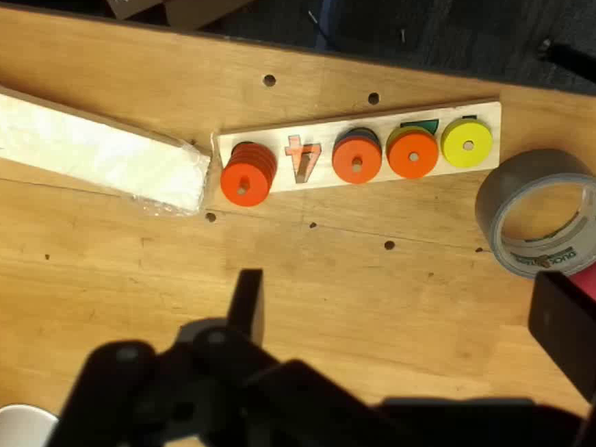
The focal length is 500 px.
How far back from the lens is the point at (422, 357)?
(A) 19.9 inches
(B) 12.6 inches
A
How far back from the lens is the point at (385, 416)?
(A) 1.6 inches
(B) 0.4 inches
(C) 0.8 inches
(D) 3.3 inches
D
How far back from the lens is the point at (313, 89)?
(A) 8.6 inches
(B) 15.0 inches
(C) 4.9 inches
B
